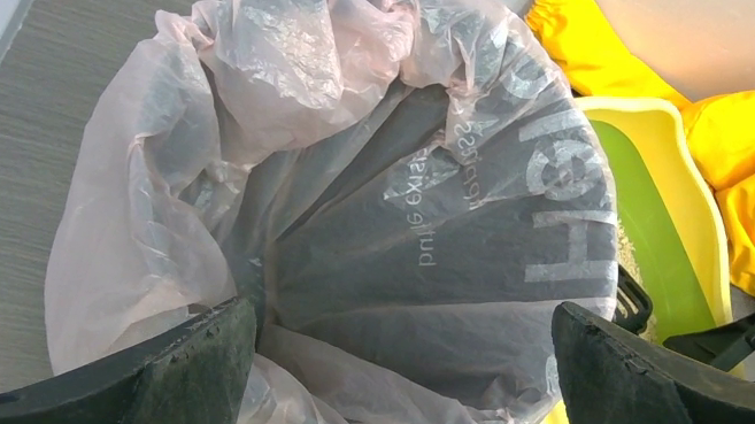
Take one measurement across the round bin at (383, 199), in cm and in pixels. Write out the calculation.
Actual size ≈ 24.8 cm
Edge pixels: (53, 243), (616, 243)
Apparent size = 616 - 53 = 563 px
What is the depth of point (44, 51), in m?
0.414
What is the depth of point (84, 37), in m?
0.431
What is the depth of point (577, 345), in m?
0.124
